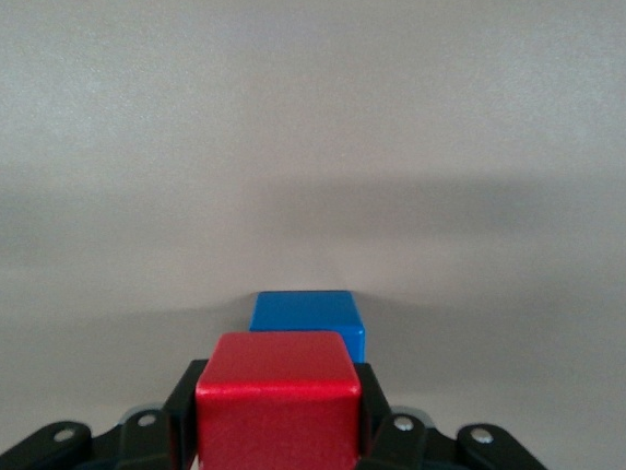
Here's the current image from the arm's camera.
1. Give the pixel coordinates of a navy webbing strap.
I don't see a navy webbing strap.
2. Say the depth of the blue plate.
This image doesn't seem to have a blue plate in it.
3. Locate a blue block and estimate the distance from the camera (meters).
(308, 318), 0.193 m
